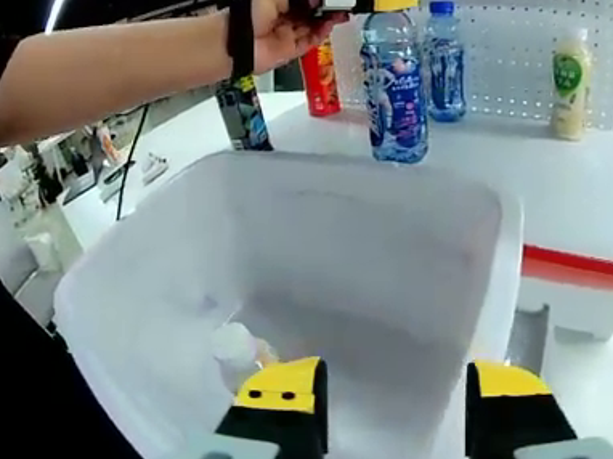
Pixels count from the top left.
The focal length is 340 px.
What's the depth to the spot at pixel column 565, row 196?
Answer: 29.5 cm
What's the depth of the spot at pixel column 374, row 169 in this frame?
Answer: 31.4 cm
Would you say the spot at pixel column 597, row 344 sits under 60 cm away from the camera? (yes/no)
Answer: Yes
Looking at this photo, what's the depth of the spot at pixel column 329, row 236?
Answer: 39.2 cm
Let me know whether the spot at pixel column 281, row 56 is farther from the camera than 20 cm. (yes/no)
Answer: Yes
